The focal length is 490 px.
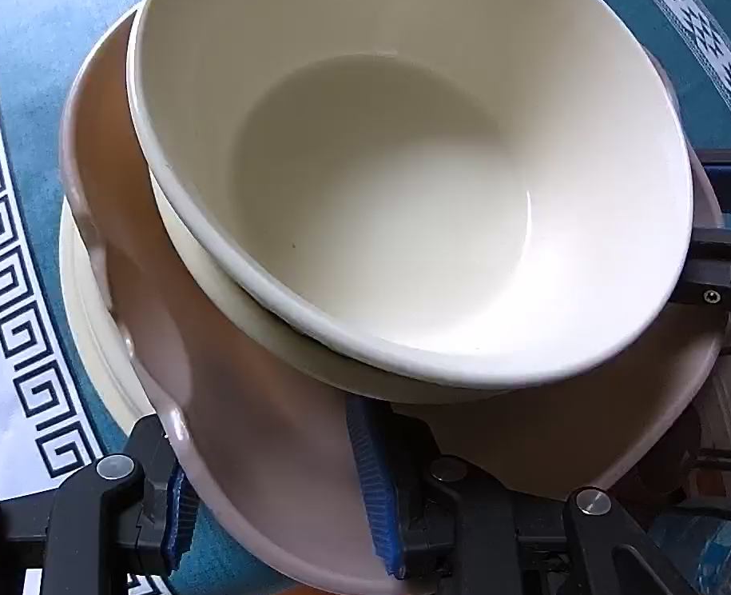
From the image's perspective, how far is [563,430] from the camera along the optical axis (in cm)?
11.3

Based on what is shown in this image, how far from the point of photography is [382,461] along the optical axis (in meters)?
0.089

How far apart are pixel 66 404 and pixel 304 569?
118mm

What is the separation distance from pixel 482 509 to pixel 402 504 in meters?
0.014

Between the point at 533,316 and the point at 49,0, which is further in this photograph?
the point at 49,0

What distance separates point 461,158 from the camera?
0.438ft

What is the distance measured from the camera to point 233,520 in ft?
0.274

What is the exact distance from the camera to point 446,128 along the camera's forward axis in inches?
5.29

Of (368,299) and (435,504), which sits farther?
(368,299)

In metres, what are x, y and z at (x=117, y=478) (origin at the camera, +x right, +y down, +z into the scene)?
(-0.040, 0.031, 0.071)

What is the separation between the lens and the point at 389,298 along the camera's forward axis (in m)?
0.121

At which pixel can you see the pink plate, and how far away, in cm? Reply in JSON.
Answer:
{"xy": [252, 442], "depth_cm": 9.3}

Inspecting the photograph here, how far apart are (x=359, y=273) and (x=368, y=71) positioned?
5.9cm

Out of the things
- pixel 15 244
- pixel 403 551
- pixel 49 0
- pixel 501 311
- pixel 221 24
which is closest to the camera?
pixel 403 551

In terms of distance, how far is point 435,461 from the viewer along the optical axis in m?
0.087

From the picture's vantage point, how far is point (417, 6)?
0.408ft

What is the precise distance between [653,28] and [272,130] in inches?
10.99

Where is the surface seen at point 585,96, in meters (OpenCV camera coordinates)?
(0.062, -0.052, 0.118)
